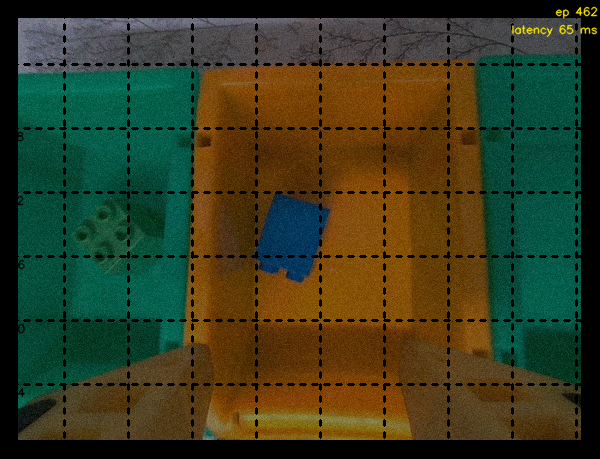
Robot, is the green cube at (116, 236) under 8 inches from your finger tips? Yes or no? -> yes
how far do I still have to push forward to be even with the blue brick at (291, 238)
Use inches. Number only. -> 3.8
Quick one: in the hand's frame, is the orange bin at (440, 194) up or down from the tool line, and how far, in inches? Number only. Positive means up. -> 0.7
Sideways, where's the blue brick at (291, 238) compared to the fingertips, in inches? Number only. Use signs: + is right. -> -0.2
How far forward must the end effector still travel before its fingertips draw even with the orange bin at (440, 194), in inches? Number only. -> 3.3
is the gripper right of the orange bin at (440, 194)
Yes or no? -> no
